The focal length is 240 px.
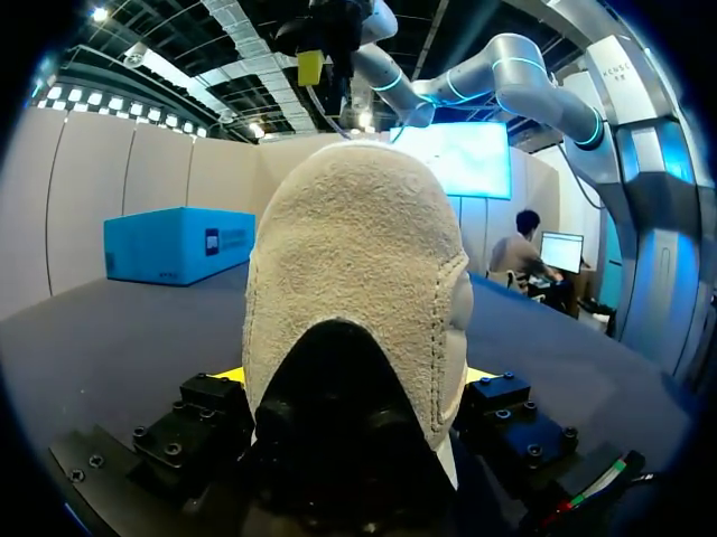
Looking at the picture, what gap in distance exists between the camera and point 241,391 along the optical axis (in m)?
0.073

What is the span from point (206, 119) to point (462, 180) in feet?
19.640

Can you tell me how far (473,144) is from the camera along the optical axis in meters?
1.518

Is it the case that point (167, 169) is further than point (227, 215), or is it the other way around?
point (167, 169)

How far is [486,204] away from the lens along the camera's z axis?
5.930 feet

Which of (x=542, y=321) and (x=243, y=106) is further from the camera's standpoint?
(x=243, y=106)

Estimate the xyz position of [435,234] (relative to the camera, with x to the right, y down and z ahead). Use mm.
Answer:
(17, -9, 50)

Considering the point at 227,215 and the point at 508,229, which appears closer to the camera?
the point at 227,215

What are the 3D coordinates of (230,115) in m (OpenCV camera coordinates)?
(-3.052, -3.824, 4.172)

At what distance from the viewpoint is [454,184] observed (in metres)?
1.676

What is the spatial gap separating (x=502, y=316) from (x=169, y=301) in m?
0.474

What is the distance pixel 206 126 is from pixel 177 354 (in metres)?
6.654

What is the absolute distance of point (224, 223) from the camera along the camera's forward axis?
479mm

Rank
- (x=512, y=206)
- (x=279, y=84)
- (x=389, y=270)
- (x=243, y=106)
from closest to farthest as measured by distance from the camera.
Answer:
(x=389, y=270) → (x=512, y=206) → (x=279, y=84) → (x=243, y=106)

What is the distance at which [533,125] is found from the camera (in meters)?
2.653

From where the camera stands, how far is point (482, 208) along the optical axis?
6.089ft

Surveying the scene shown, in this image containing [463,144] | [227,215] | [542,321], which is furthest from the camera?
[463,144]

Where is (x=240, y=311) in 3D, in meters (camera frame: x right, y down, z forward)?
(-0.143, 0.047, 0.265)

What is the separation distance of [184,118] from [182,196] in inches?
158.97

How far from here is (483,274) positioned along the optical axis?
194.1cm

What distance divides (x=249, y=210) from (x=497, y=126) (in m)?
2.715

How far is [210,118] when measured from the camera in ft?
13.328

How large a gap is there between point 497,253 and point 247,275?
195.1cm
